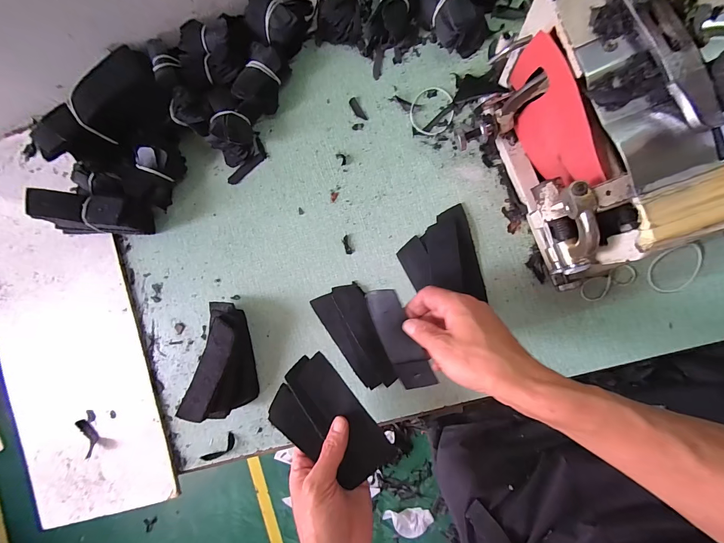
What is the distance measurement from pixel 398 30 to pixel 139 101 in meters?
0.322

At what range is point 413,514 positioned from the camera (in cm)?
110.1

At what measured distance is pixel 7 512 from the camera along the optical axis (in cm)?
134.1

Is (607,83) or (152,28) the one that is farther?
(152,28)

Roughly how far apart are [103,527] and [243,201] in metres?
1.646

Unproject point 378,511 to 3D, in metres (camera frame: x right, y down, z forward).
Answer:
(0.060, 0.843, 1.112)

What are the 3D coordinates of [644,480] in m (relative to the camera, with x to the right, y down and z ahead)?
(0.197, 0.147, 0.222)

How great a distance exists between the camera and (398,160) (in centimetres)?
39.3

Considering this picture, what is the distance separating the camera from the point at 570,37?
0.230 meters

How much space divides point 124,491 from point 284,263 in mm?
374

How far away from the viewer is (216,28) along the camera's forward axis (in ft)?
1.254

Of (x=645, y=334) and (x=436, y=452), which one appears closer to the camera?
(x=645, y=334)

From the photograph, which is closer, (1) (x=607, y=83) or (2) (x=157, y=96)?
(1) (x=607, y=83)

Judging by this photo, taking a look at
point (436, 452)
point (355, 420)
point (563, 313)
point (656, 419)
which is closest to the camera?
point (656, 419)

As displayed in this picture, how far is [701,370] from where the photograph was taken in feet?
1.126

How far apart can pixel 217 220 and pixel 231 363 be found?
188mm

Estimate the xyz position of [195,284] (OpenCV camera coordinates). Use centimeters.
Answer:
(-22.4, 1.8, 42.7)

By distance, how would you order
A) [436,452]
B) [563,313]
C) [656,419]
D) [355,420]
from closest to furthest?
1. [656,419]
2. [355,420]
3. [563,313]
4. [436,452]

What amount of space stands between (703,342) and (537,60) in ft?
1.106

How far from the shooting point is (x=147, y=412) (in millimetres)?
425

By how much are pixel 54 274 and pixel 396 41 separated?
0.560 m

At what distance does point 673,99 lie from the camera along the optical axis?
8.47 inches

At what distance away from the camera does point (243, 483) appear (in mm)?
1202
